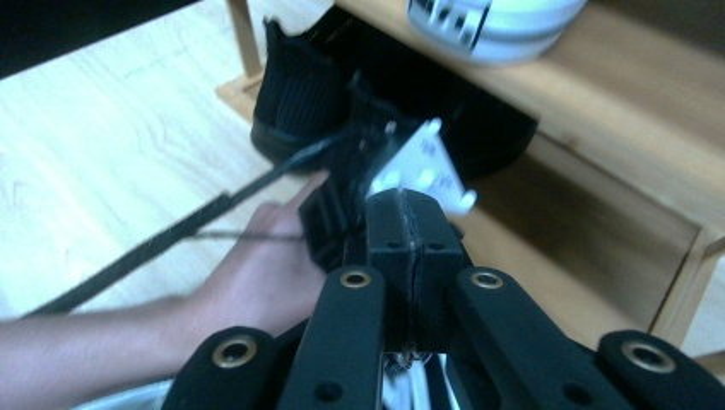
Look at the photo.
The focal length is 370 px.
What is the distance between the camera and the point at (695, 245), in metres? Roughly 0.32 m.
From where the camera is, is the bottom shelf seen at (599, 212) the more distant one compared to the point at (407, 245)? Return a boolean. True
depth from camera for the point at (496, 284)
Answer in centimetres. Roughly 7 cm.
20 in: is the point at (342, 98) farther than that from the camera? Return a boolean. False
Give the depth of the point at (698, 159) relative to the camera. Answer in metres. Roughly 0.13 m.
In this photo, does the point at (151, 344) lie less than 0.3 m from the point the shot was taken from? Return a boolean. True
